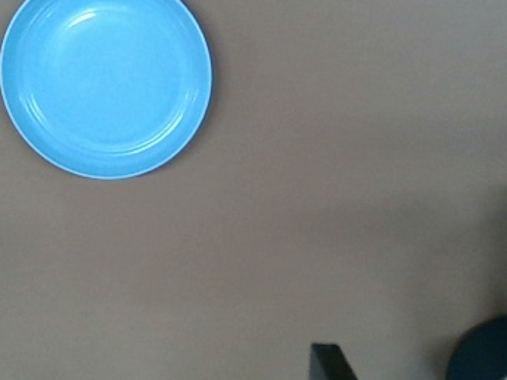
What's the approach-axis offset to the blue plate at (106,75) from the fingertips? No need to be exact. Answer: About 401 mm.
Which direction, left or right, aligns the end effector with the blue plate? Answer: Left.
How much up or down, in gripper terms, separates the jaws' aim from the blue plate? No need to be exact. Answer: Up: 85 mm.
